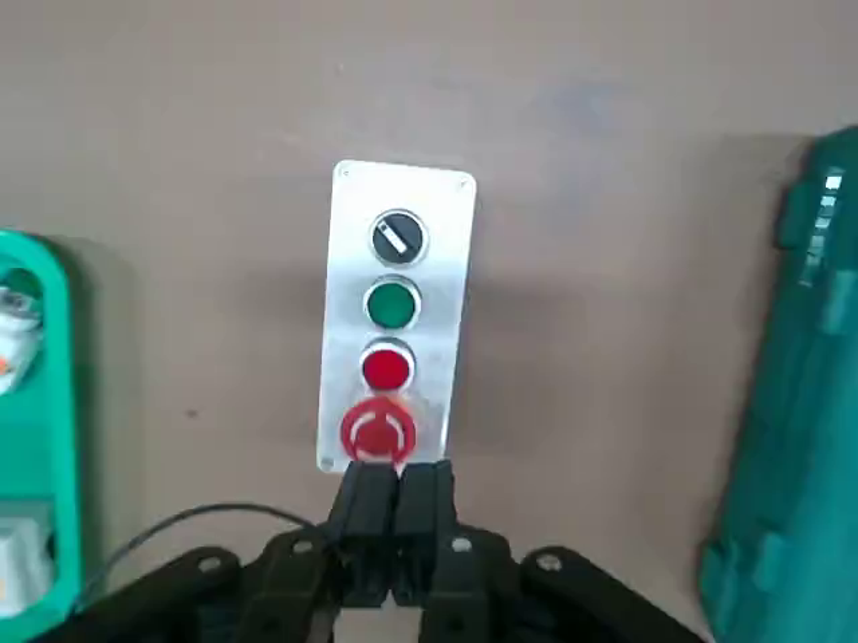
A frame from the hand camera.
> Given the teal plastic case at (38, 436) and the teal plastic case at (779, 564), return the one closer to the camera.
It's the teal plastic case at (779, 564).
